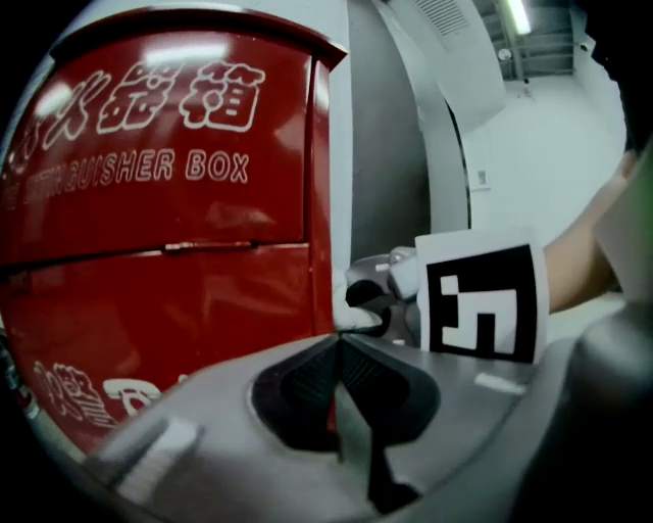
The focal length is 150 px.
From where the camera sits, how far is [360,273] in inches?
5.79

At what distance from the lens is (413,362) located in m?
0.060

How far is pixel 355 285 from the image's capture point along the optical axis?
0.154m

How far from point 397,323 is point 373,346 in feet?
0.126

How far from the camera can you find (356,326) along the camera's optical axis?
0.149m

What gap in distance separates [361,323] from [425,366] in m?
0.101

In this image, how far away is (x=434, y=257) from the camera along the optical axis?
6.8cm

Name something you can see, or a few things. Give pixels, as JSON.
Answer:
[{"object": "fire extinguisher box", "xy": [153, 255]}]

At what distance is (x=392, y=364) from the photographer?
62mm

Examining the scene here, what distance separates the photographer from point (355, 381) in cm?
8.9

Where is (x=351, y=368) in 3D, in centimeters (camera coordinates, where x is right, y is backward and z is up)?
(1.5, -9.4, -7.6)

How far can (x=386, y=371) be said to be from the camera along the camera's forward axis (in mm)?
63

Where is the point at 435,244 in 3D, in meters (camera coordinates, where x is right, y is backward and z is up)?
(0.053, -0.068, 0.008)
